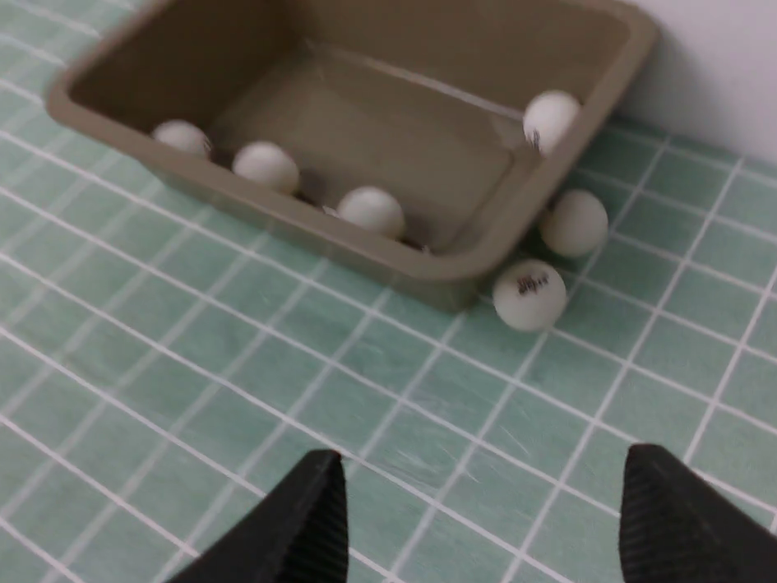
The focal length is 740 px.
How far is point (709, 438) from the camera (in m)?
0.290
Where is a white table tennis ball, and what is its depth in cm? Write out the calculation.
Pixel: (529, 284)
Opposite edges: (497, 313), (562, 280)
Span in pixels = √((562 − 497)² + (313 − 280)²) = 73 px
True span ≈ 3.0 cm
Distance from the camera = focal length × true span ÷ span in pixels = 740 × 3.0 ÷ 73 = 30.4 cm
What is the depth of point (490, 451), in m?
0.288
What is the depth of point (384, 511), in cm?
28.6
